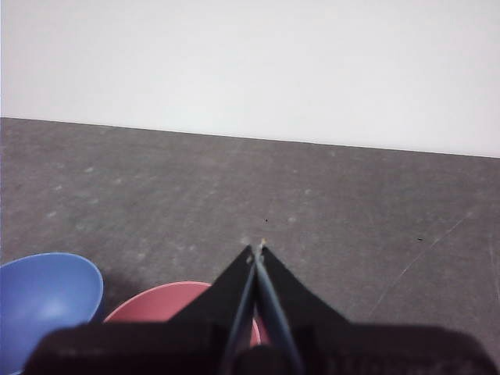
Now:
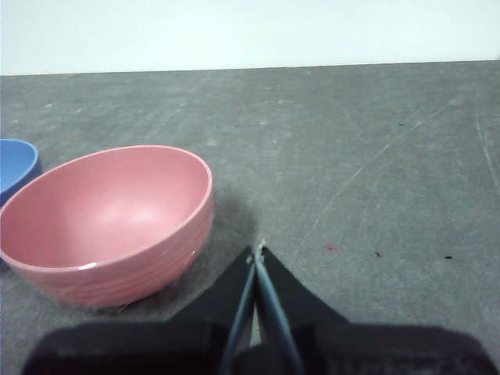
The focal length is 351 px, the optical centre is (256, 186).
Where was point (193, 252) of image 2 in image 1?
out of view
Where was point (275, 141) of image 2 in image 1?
[303, 246]
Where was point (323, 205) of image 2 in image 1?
hidden
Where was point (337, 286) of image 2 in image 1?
out of view
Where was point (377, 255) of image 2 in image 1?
out of view
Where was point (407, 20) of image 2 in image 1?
[430, 115]
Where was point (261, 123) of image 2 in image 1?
[290, 220]
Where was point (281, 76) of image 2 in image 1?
[307, 156]
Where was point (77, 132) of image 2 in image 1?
[120, 211]
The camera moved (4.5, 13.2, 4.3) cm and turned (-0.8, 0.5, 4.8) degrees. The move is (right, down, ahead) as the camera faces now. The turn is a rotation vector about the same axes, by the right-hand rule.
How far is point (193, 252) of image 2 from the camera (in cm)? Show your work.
In image 1: out of view, so can't triangulate
Depth ~ 23.4 cm
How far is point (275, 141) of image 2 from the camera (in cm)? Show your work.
In image 1: (303, 246)
Lens distortion: small
Without the rotation = (303, 246) rotated by (0.8, -0.5, -4.8) degrees = (304, 237)
Disparity in y = 237 - 141 = 96 px
Pixels from centre = 237 - 186 = 51 px
Depth = (focal length * move down - pixels from centre * move ahead) / disparity = (351 * 13.2 - 51 * 4.3) / 96 = (4633.2 - 219.3) / 96 = 4413.9 / 96 = 46.0 cm
